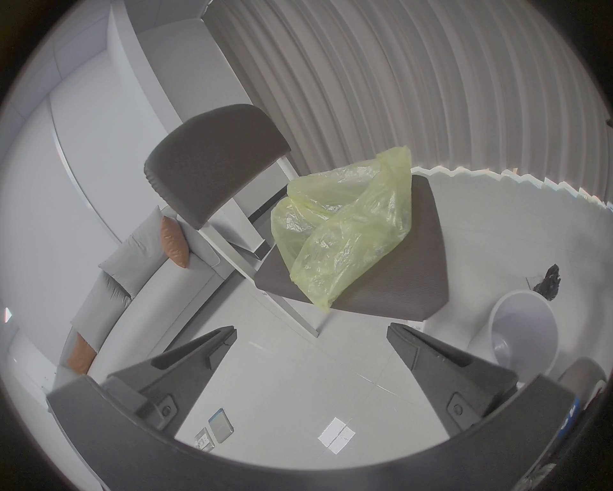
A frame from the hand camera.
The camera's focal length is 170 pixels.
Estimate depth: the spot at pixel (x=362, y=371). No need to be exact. 0.47 m.
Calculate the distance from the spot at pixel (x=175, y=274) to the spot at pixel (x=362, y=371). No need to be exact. 1.06 m.
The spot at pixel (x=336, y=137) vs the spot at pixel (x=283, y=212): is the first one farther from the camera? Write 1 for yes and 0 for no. 1
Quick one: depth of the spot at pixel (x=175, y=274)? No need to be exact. 0.81 m.
